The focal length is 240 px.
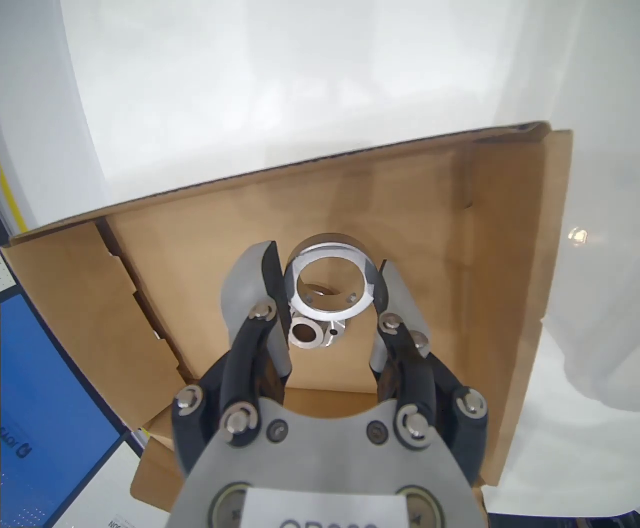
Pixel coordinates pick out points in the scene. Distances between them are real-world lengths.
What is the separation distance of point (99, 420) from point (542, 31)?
2340 mm

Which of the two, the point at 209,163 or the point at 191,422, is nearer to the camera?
the point at 191,422

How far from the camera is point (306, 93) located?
0.128 meters

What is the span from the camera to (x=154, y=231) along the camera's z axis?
186 millimetres

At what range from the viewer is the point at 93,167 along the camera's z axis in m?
0.176

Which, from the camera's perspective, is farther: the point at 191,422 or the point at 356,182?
the point at 356,182

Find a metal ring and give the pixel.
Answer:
(326, 315)

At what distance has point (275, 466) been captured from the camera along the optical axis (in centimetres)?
5.4

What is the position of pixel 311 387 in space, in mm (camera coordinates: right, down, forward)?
(-5, 116, 225)

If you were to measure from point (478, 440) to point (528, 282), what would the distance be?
6.3 centimetres

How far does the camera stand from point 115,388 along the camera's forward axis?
201mm

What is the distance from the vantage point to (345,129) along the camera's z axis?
13.2 centimetres

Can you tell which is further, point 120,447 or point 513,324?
point 120,447

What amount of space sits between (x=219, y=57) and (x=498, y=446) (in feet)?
0.897

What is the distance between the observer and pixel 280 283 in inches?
4.56

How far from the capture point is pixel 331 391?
21.7 centimetres

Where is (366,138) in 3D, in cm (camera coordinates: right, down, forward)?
(2.7, -7.1, 13.1)

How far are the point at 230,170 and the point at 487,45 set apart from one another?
0.505 feet
